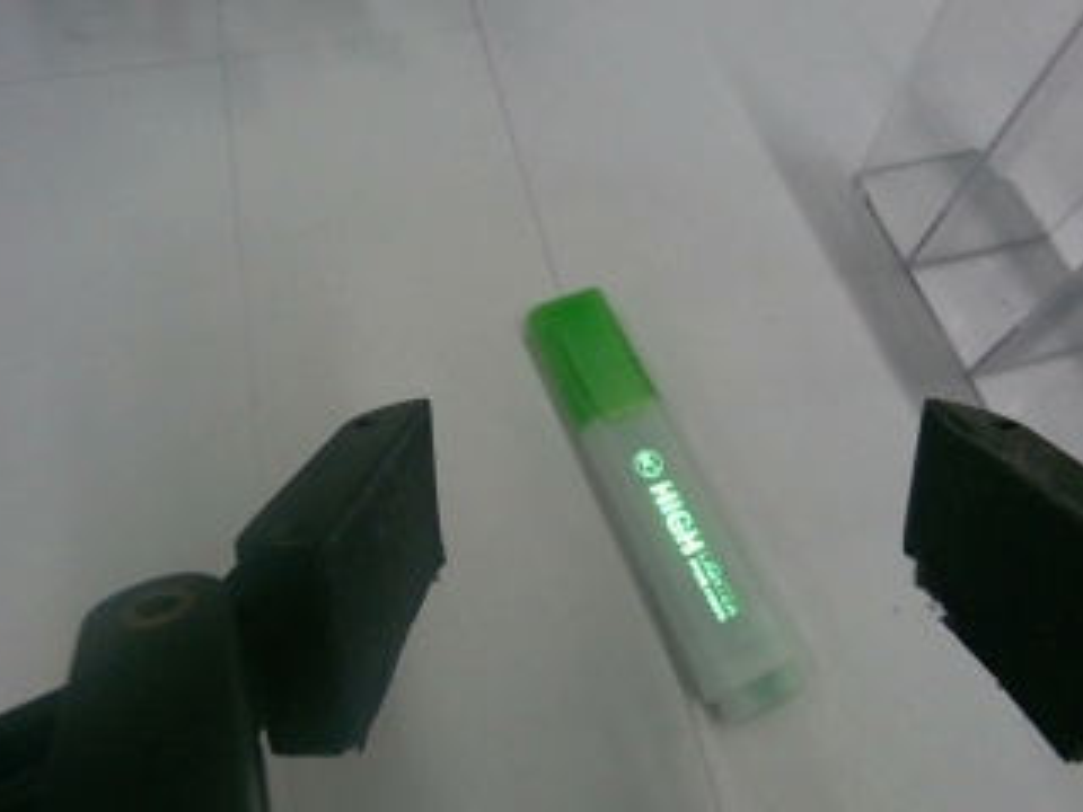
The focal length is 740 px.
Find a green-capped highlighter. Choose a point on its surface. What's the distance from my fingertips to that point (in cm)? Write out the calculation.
Where the fingertips would meet: pixel (666, 448), depth ≈ 11.2 cm
Green-capped highlighter: pixel (725, 630), depth ≈ 17.0 cm
Forward = object depth − fingertip depth = 17.0 − 11.2 = 5.8 cm
Right of the fingertips ≈ 1.8 cm
Down from the fingertips ≈ 4.6 cm
Total distance = √(forward² + right² + down²) = √(5.8² + 1.8² + 4.6²) = 7.6 cm
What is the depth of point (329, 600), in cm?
6.7
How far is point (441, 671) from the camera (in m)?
0.176
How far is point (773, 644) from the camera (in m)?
0.169
